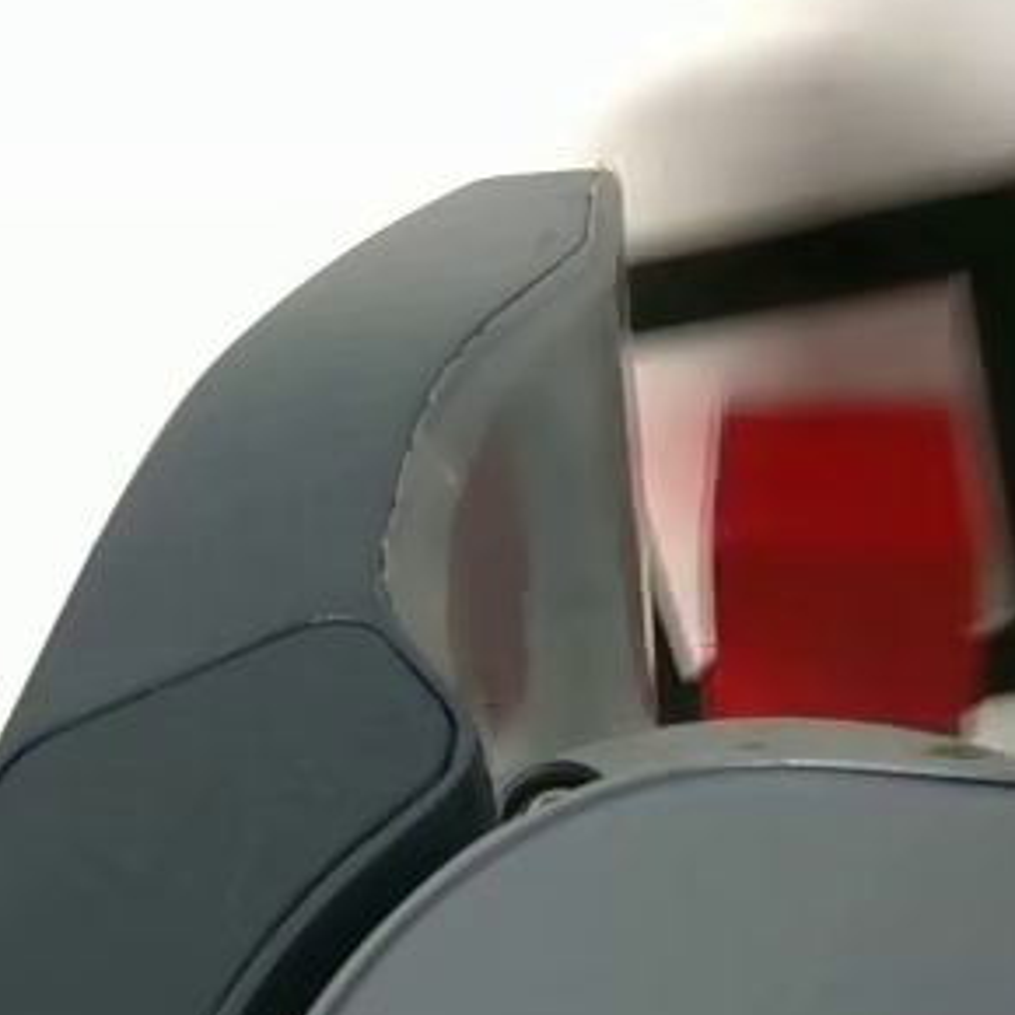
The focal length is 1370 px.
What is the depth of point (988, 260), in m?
0.22
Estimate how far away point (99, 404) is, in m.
0.25
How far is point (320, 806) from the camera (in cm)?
6.5
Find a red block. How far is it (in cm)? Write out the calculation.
Position in the image: (848, 519)
Opposite edges: (713, 561), (982, 572)
Size in the image = √((982 − 713)² + (572 − 561)²) = 269 px
Physical size ≈ 3.8 cm
Depth = focal length × physical size ÷ size in the image = 1370 × 3.8 ÷ 269 = 19.4 cm
